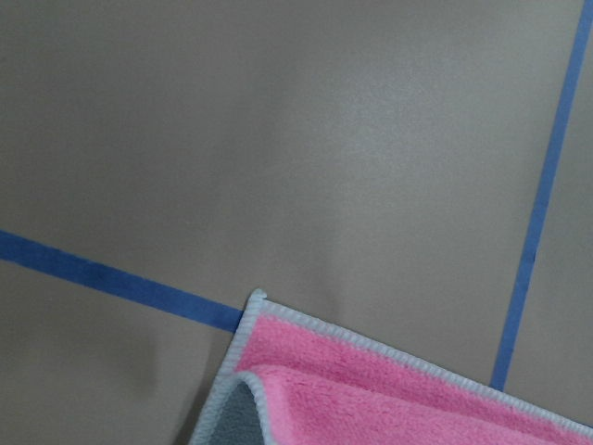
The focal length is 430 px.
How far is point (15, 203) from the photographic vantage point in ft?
0.544

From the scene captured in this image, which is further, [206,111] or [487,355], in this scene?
[487,355]

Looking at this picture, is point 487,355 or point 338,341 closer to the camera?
point 338,341

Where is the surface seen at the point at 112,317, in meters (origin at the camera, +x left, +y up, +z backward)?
(0.075, -0.038, -0.175)

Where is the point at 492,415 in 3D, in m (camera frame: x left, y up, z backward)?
(-0.104, -0.102, -0.228)

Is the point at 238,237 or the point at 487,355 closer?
the point at 238,237

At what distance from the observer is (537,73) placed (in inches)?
9.94

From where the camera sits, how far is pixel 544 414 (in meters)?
0.240

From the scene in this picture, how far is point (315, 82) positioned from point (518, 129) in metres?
0.125

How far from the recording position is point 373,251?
0.214m

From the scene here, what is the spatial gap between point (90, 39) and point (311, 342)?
0.162 metres

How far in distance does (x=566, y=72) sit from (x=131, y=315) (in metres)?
0.278

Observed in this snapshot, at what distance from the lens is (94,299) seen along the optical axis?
17.3 centimetres

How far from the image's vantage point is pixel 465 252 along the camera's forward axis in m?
0.230

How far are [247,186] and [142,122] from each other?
0.052 m

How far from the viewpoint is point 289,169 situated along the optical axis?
20.2 centimetres

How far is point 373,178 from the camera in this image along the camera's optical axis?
216 mm

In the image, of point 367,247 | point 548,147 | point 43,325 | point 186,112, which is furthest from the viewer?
point 548,147

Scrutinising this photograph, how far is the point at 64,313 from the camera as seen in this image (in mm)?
169

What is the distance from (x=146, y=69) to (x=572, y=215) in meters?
0.247

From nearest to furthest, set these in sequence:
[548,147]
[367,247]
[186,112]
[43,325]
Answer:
[43,325] < [186,112] < [367,247] < [548,147]

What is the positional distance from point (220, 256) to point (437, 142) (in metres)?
0.129

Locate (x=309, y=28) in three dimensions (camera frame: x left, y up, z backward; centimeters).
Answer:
(-0.7, 9.5, -20.8)
